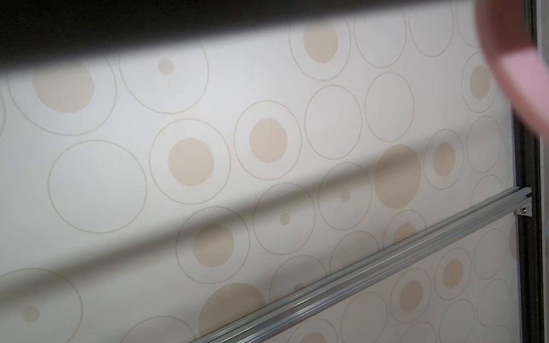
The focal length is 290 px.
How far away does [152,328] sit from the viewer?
1.198 ft

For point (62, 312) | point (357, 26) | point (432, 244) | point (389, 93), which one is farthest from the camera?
point (432, 244)

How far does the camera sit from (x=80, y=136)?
12.91 inches

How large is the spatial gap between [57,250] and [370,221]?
45.2 cm

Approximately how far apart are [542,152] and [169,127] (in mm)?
721

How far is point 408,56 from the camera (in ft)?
1.658

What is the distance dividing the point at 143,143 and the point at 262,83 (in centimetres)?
17.3

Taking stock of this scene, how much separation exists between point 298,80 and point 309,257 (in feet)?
0.826

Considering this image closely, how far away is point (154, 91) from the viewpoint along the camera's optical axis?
0.356 m

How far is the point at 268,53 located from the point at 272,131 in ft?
0.318

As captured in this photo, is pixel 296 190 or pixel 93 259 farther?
pixel 296 190

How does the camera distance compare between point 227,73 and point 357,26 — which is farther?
point 357,26

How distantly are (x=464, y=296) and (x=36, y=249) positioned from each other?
0.750 m

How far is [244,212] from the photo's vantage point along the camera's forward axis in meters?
0.407

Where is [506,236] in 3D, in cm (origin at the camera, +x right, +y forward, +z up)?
(50.7, 63.9, -13.5)

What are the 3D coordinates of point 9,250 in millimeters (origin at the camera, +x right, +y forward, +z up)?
(-293, 304, -81)

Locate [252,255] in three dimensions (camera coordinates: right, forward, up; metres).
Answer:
(-0.033, 0.415, -0.116)

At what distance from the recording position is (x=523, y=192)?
2.025 ft

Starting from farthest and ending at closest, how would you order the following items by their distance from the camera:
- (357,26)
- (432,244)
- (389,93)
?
(432,244) → (389,93) → (357,26)

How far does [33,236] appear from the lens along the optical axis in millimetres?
312

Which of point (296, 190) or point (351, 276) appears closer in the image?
point (296, 190)

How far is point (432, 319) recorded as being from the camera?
1.879 feet

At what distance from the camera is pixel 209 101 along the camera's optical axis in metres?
0.382
